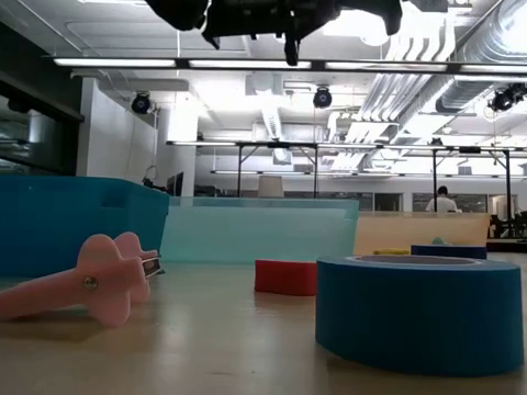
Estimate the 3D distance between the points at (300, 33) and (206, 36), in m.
0.152
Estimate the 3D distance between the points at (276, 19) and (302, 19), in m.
0.050
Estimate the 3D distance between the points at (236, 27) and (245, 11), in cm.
3.1
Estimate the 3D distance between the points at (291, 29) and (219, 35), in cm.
12.2
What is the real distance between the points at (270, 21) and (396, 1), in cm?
19.9
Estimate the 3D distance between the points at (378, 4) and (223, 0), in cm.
24.3
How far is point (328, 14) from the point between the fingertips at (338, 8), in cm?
1.8
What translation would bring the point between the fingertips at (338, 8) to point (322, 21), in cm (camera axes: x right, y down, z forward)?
-2.6, 1.9, 0.4
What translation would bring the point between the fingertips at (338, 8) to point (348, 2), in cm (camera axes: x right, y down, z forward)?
1.1, 0.9, -3.2
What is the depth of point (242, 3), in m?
0.562
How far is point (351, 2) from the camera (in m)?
0.537
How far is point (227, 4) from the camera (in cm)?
56.6
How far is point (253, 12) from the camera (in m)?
0.561
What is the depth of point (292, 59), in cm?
63.0
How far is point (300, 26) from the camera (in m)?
0.579
